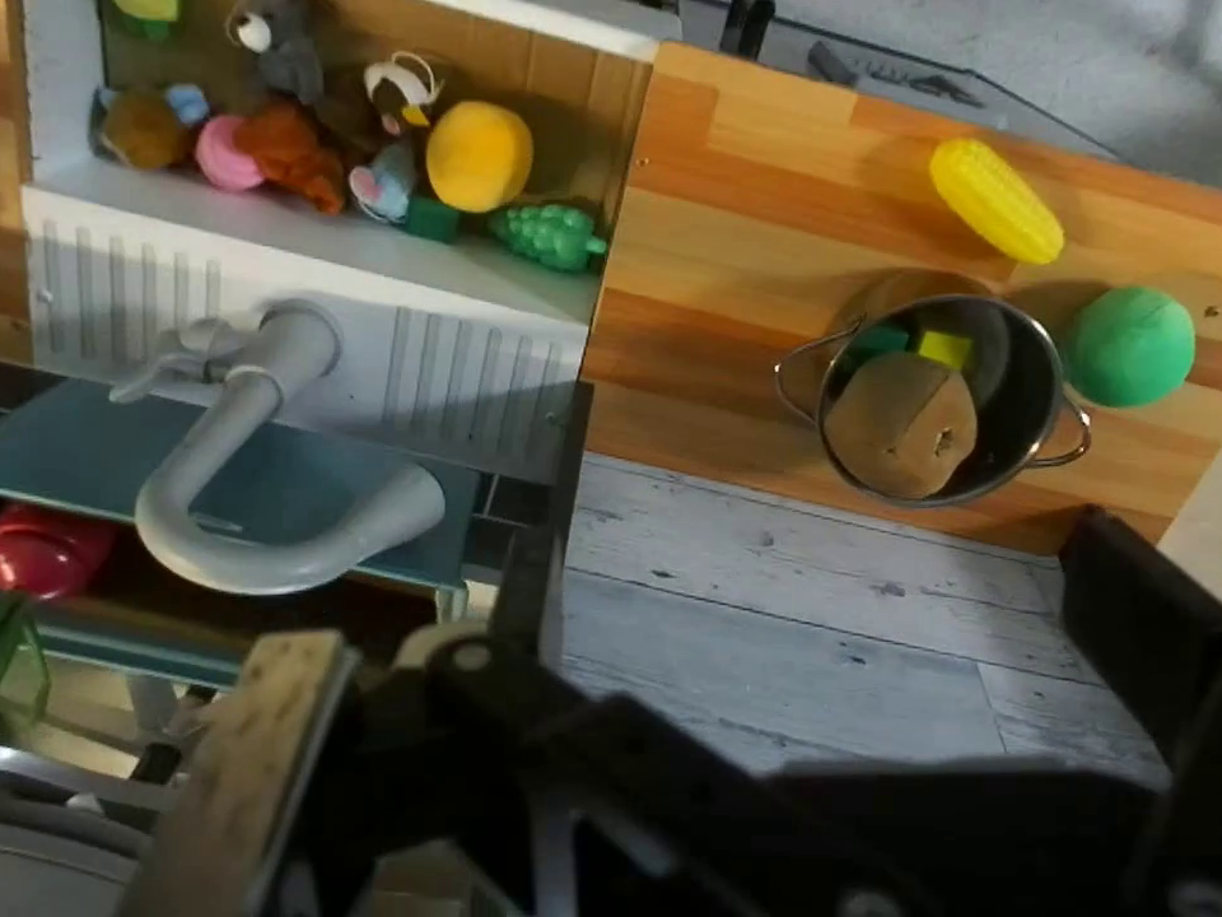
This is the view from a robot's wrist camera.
<question>Which of the two gets the smaller horizontal pixel coordinate, the faucet or the yellow corn?</question>
<answer>the faucet</answer>
<question>To set a cup at the far left of the pair in the image, next to which object should it go, the green ball or the faucet?</question>
<answer>the faucet</answer>
<question>Is it false that the open metal pot near x=1007, y=438 sits right of the photo's centre?</question>
<answer>no</answer>
<question>If this photo were flipped top-to-bottom, on which side of centre would the yellow corn be: right or left?</question>
<answer>right</answer>
